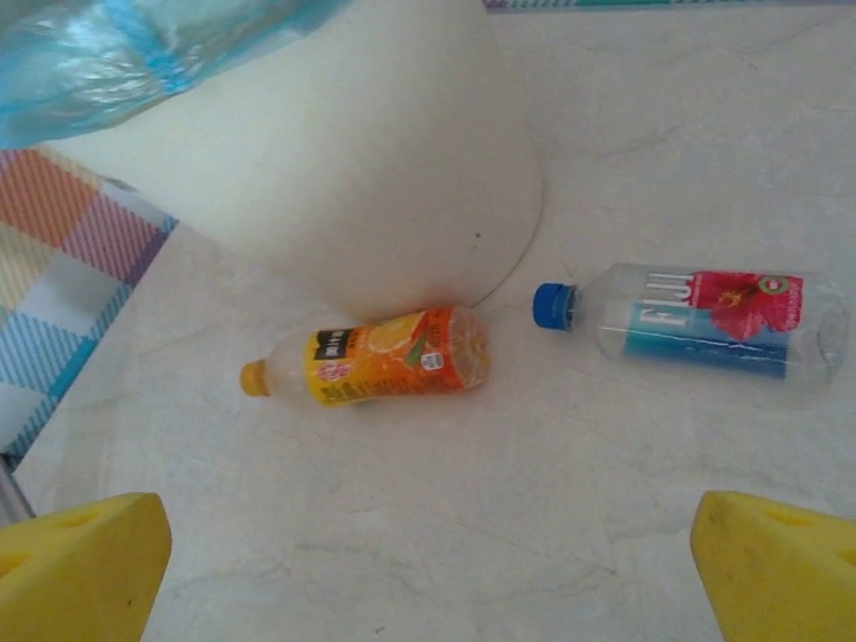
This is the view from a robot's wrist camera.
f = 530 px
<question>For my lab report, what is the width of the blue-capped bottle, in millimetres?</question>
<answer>53 millimetres</answer>
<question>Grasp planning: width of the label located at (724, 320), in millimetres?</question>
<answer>52 millimetres</answer>
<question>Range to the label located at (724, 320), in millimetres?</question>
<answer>272 millimetres</answer>
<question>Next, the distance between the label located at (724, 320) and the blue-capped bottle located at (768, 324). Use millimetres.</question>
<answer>20 millimetres</answer>
